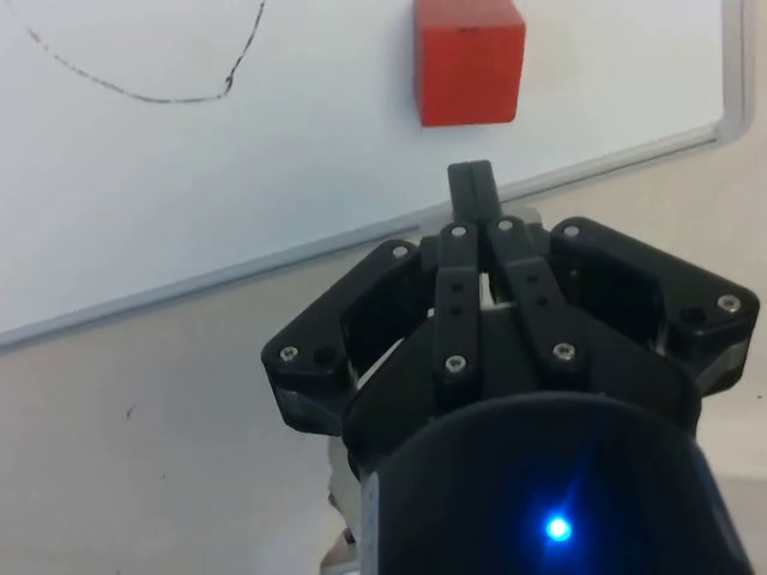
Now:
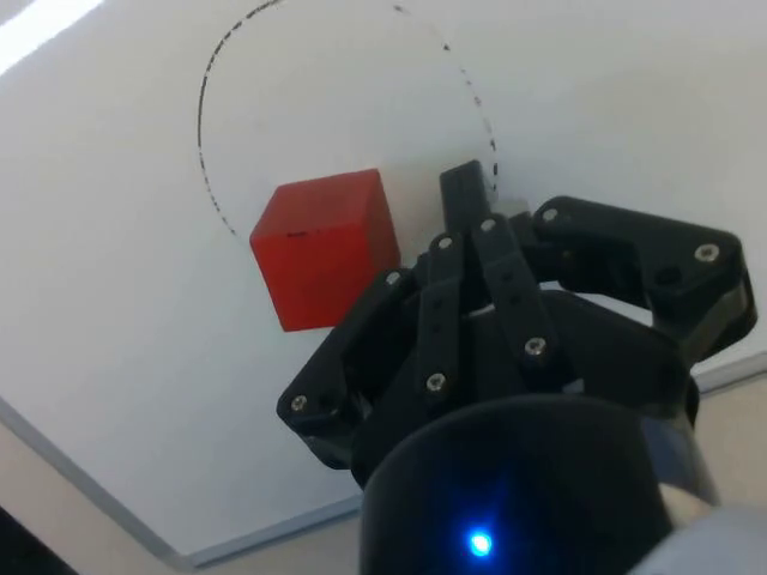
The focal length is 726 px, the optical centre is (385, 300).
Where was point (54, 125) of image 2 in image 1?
out of view
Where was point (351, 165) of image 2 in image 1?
out of view
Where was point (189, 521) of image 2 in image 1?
out of view
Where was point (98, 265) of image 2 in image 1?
out of view
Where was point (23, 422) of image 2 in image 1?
out of view
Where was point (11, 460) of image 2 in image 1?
out of view
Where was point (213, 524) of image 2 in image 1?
out of view
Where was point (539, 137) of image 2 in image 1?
out of view
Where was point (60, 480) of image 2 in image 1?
out of view
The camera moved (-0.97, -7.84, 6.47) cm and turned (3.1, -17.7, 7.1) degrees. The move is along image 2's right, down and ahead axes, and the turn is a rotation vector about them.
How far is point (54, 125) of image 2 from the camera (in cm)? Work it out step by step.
Same point in image 1: out of view, so can't triangulate
Depth by eye ≈ 32.8 cm
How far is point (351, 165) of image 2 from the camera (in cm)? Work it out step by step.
Same point in image 1: out of view, so can't triangulate
Depth by eye ≈ 32.2 cm
